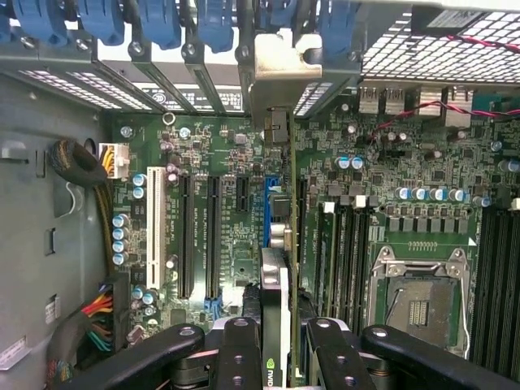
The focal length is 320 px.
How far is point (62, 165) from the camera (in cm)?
16.6
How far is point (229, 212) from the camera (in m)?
0.234
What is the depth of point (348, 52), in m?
0.120
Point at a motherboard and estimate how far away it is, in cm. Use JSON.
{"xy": [392, 198], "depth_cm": 23.6}
